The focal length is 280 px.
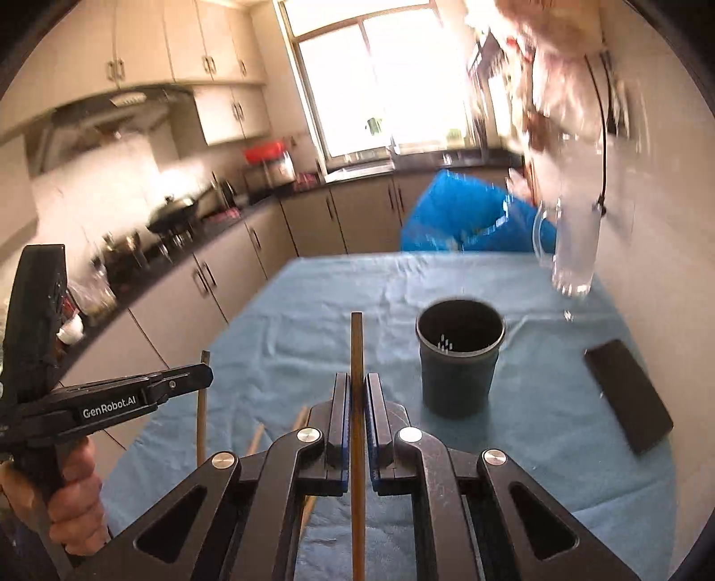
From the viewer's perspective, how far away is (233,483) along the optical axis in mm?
58

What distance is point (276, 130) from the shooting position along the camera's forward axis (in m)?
1.79

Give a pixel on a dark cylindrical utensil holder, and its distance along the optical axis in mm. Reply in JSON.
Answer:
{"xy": [459, 353], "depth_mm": 202}

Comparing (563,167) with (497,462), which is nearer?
(497,462)

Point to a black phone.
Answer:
(628, 393)

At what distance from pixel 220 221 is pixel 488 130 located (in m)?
1.71

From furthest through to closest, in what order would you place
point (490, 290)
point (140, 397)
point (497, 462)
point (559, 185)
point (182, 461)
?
point (559, 185), point (490, 290), point (182, 461), point (140, 397), point (497, 462)

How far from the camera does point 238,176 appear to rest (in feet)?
6.17

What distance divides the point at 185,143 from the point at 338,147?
1.17m

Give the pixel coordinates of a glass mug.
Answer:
(572, 250)

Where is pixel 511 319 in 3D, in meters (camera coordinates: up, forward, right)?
(-0.015, 0.350, 0.229)

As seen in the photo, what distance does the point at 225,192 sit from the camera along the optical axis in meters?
1.65

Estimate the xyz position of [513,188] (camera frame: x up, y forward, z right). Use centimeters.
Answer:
(52.1, 95.4, 69.4)

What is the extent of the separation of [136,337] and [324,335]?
2.745ft

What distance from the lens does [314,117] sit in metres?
1.75

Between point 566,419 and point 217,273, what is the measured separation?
1329mm

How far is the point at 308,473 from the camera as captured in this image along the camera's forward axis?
67 millimetres

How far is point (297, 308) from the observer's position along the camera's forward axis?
1.640ft

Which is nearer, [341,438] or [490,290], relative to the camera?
[341,438]

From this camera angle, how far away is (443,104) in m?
1.44
